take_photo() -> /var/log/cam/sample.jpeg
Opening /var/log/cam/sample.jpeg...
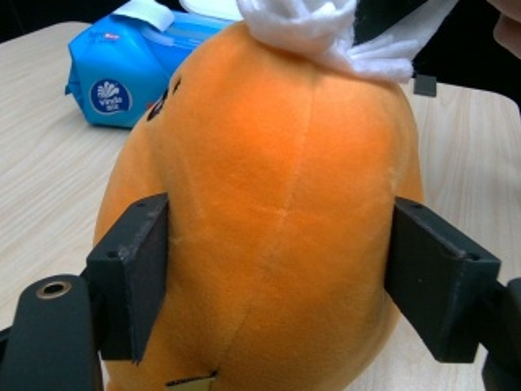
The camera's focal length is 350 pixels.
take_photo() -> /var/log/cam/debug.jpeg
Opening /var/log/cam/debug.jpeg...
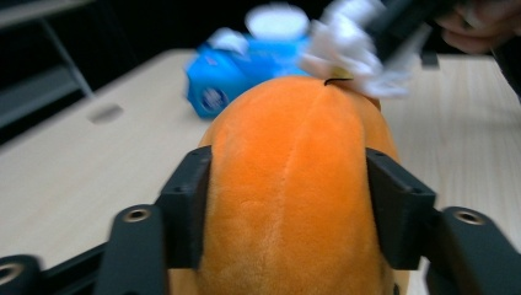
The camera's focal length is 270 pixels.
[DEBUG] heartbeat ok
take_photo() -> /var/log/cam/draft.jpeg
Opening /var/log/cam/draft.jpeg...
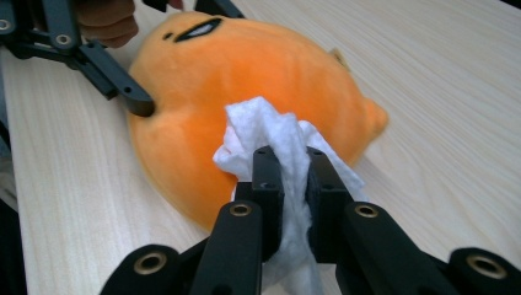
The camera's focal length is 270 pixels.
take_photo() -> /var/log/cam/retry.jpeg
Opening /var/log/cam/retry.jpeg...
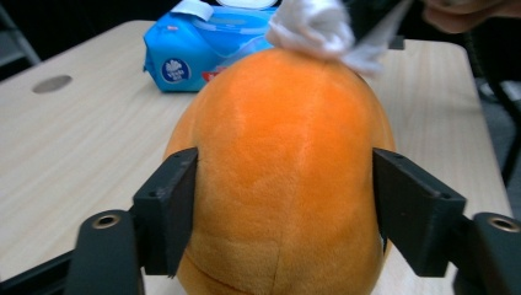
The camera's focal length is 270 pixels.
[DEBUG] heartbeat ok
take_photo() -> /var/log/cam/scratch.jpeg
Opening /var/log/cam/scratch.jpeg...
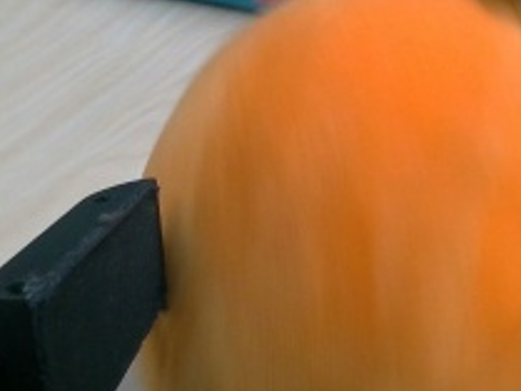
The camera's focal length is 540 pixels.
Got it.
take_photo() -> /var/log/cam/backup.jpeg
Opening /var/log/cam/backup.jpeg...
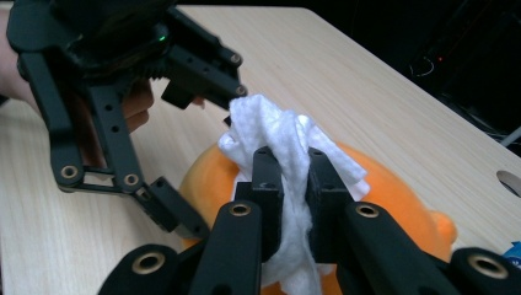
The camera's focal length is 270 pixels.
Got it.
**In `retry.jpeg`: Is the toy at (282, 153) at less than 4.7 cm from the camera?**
No

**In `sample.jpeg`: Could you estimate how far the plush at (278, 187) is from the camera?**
7.5 cm

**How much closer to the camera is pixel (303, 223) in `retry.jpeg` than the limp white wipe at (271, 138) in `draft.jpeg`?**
2.1 cm

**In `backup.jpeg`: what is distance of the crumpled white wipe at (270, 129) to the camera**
9.7 cm

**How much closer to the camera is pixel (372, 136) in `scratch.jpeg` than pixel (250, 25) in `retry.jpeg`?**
21.9 cm

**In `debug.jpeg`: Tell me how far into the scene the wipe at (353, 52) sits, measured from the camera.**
10.9 cm

